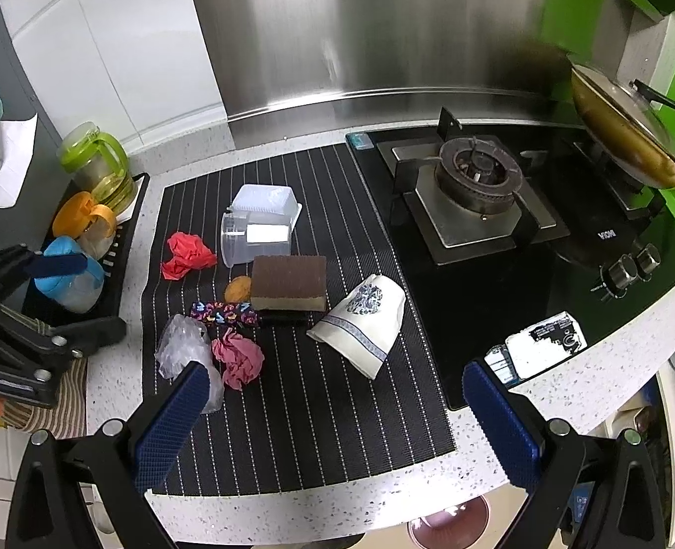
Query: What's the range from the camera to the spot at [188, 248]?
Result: 12.4 in
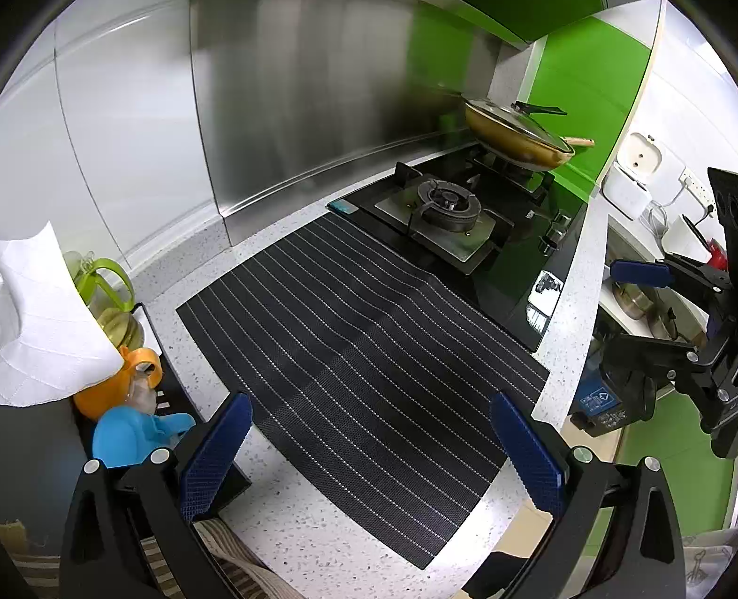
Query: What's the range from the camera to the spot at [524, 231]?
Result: 20.4 in
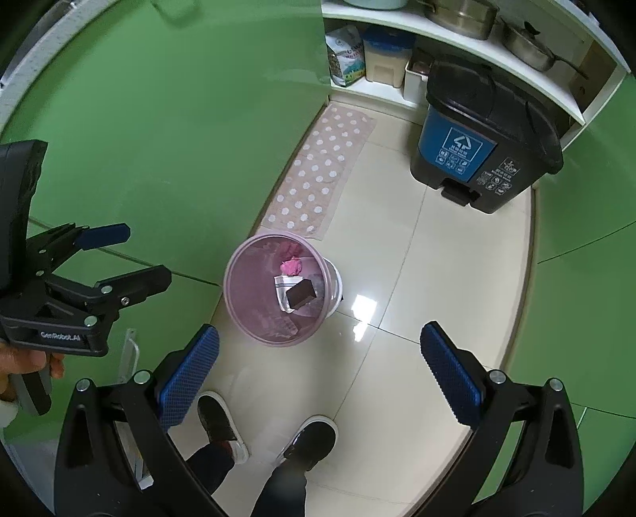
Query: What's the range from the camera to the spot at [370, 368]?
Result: 25.2 in
